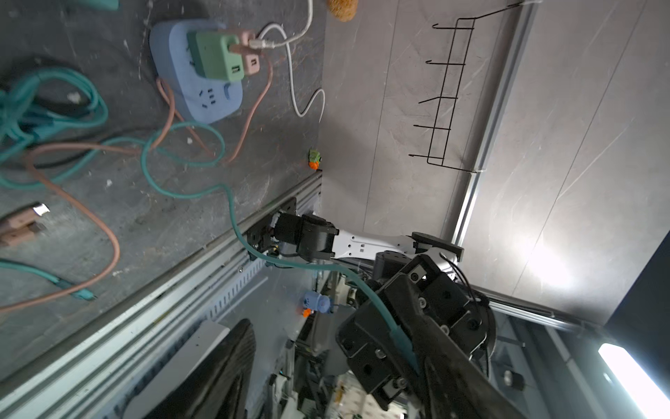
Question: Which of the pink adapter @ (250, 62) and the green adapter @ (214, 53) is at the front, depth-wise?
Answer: That's the green adapter.

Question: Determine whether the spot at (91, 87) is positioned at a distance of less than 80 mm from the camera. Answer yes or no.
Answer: no

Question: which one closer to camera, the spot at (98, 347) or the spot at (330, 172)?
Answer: The spot at (98, 347), by the look of it.

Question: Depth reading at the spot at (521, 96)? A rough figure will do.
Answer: I'd estimate 582 mm.

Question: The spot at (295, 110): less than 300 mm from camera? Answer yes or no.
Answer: no

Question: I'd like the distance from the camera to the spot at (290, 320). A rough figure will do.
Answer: 798 mm, roughly.

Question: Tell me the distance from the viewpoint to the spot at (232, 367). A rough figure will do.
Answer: It's roughly 74 mm from the lens.

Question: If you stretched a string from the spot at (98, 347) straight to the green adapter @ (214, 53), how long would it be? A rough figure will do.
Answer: approx 307 mm

